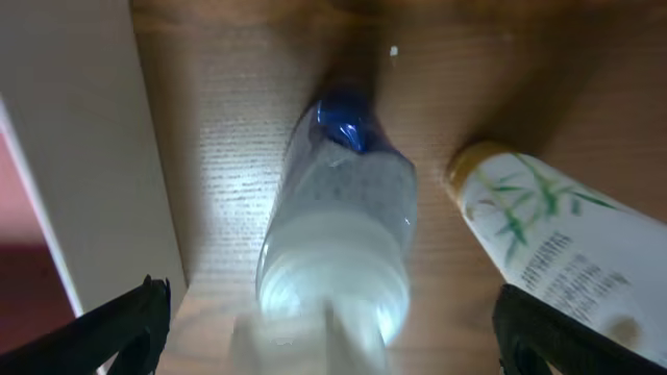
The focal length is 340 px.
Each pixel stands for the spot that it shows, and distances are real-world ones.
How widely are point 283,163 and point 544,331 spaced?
15.7 centimetres

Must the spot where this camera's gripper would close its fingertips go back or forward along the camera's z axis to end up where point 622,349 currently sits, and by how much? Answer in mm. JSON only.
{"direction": "back", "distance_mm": 34}

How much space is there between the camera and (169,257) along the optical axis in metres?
0.210

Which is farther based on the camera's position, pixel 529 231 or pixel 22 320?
pixel 22 320

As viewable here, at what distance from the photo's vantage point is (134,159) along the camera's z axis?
16.9cm

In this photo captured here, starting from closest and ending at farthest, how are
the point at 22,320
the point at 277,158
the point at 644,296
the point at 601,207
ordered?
the point at 644,296 < the point at 601,207 < the point at 277,158 < the point at 22,320

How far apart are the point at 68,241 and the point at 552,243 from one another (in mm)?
177

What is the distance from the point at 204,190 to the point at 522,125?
7.76 inches

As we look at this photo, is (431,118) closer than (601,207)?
No

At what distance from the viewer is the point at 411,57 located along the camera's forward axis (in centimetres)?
18.3

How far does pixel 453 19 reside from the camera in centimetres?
17.6

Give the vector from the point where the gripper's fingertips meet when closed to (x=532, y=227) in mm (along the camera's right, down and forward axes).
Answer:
(81, -18, 40)

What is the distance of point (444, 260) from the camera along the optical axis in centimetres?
24.0

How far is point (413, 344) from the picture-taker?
274mm

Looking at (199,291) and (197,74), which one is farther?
(199,291)

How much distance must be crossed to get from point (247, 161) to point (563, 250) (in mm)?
162

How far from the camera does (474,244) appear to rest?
0.236 meters

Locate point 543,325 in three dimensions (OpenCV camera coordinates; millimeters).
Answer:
(47, 31, 74)

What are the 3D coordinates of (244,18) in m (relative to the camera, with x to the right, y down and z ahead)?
(-0.044, -0.086, 0.172)

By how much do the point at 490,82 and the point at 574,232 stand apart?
0.337 feet

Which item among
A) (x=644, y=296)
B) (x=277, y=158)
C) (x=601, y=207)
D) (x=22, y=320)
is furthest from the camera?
(x=22, y=320)

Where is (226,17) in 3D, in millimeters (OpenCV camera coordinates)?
(-53, -86, 171)

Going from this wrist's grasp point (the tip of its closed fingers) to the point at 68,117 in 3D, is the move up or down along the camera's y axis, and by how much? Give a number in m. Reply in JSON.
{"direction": "up", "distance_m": 0.060}

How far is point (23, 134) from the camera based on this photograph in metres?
0.102

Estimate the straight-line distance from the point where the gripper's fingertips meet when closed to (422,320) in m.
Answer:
0.196

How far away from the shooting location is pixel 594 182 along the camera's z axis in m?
0.220

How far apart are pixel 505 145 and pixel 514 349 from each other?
14.6 centimetres
